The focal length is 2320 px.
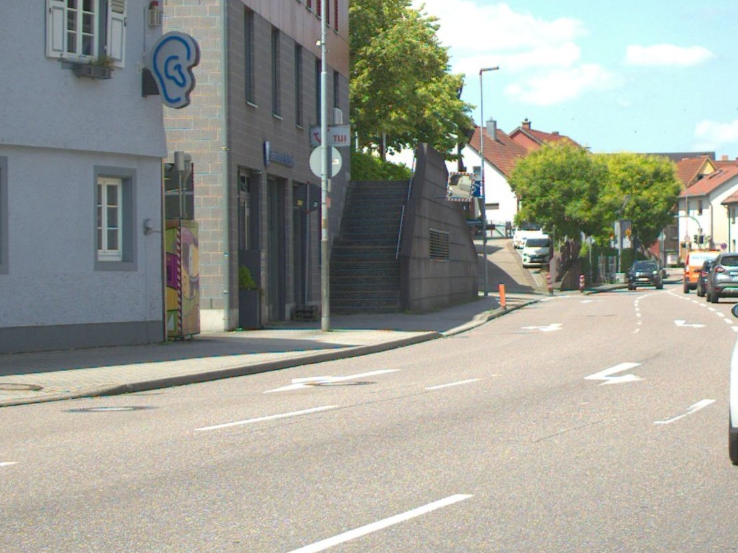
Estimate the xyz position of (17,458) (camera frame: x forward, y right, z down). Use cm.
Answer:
(1682, -254, 131)

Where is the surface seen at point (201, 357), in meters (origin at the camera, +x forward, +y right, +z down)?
(31.44, -2.27, 1.09)

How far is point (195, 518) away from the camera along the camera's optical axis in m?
12.8

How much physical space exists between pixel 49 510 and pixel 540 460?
14.1 feet

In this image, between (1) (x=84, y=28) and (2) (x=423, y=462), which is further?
(1) (x=84, y=28)

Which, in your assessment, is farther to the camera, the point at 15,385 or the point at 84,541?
the point at 15,385

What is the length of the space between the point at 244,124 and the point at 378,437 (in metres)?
23.9

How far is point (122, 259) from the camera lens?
3316cm

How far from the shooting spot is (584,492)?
14.2 metres

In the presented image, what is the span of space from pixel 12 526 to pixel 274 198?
108ft

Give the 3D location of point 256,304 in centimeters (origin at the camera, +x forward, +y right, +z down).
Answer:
(4165, -203, 50)

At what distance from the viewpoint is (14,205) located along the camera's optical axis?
100 feet

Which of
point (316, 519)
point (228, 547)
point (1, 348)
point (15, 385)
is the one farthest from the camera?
point (1, 348)

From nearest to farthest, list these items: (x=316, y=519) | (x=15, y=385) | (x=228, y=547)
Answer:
(x=228, y=547) < (x=316, y=519) < (x=15, y=385)

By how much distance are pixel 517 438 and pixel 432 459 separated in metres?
1.91

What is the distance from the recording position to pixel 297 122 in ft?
154

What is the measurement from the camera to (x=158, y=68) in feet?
110

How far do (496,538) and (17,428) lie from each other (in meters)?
9.04

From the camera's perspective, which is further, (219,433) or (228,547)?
(219,433)

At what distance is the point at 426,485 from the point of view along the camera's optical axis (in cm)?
1453

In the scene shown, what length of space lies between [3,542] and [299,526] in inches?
62.9

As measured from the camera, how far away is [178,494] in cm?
1386

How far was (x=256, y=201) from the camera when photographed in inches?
1644
